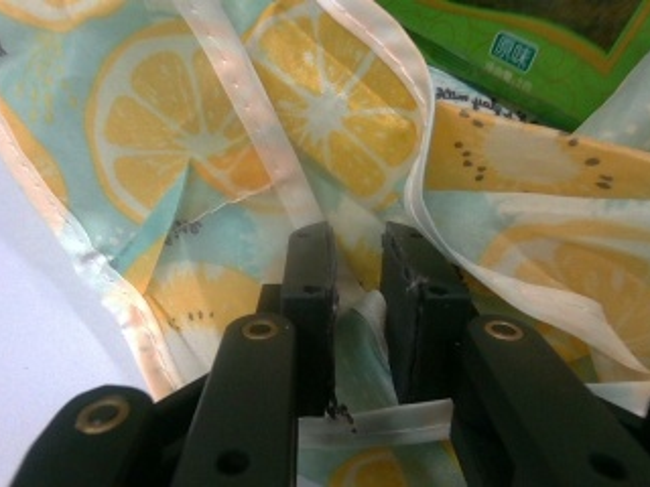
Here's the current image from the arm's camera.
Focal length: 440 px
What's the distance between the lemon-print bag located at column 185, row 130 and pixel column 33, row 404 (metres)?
about 0.079 metres
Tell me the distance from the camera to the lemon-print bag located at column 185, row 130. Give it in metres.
about 0.121 metres
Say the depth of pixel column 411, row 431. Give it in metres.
about 0.083 metres
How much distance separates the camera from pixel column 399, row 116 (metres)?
about 0.103 metres
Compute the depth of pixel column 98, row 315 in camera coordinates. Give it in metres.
about 0.098 metres
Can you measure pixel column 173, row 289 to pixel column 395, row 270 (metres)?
about 0.055 metres
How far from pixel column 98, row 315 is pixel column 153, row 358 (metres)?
about 0.016 metres
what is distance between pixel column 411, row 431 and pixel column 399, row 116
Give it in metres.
about 0.068 metres
